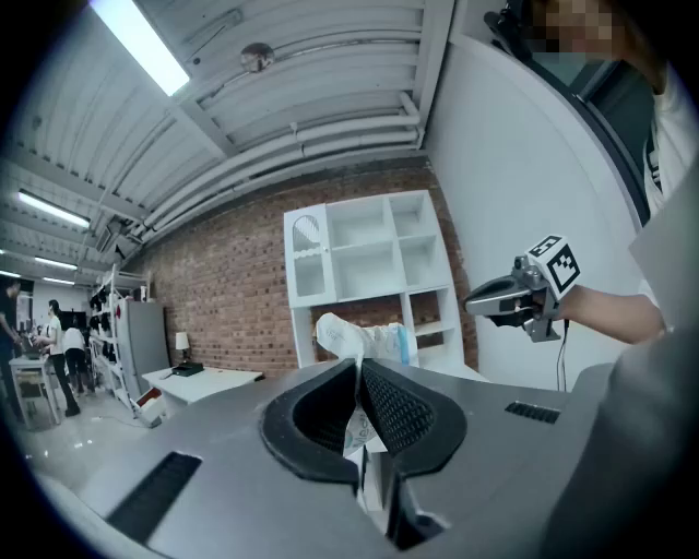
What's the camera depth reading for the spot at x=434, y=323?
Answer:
approx. 1081 mm
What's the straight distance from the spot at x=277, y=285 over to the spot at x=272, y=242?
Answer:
approx. 406 mm
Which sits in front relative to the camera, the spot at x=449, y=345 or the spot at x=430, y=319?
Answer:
the spot at x=449, y=345
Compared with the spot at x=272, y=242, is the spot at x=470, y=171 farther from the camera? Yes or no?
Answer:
no
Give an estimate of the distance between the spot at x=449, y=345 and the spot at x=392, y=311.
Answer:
approx. 479 mm
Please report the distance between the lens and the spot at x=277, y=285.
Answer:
approx. 1367 mm
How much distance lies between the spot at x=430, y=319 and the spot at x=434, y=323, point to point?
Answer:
approx. 67 mm
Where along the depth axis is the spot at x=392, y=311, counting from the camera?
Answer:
approx. 1249 mm
